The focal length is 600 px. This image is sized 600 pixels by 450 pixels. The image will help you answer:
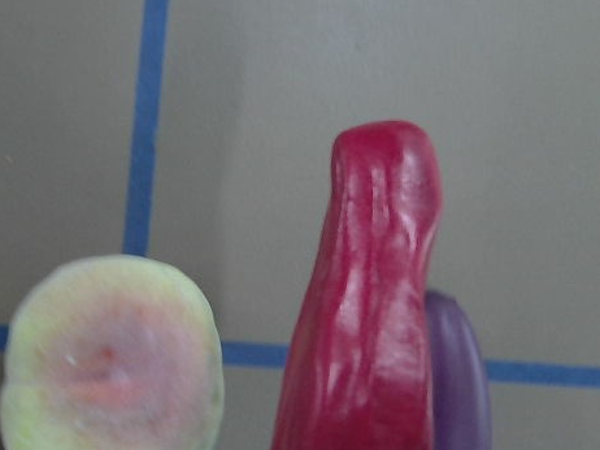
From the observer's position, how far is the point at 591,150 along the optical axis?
33.5 cm

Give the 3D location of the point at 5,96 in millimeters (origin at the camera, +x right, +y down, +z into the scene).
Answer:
(-128, -56, 258)

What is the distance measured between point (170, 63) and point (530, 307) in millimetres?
221

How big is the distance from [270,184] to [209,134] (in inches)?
1.45

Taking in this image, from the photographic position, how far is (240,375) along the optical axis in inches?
11.03

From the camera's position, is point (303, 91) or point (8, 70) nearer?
point (8, 70)

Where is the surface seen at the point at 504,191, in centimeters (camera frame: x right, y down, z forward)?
(10.8, -1.7, 32.0)

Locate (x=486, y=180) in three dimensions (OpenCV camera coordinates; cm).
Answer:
(9.7, -2.3, 31.7)

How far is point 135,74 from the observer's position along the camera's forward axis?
0.273 metres

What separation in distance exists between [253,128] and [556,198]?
168mm

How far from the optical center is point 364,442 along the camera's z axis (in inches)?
5.26

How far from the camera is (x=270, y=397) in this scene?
0.929 feet

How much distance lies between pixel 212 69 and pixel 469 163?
140 millimetres

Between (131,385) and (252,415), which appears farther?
(252,415)

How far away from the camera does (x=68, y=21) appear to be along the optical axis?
0.872 ft

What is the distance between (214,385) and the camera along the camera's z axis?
21.9 cm

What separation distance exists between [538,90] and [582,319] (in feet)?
0.412

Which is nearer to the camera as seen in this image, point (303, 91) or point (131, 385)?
point (131, 385)

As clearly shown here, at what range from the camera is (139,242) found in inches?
10.64

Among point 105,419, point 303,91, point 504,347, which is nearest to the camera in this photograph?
point 105,419

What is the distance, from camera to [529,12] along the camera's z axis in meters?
0.328

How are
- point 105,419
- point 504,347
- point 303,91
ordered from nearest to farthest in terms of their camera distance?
point 105,419 < point 303,91 < point 504,347

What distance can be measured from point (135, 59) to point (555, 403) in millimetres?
274
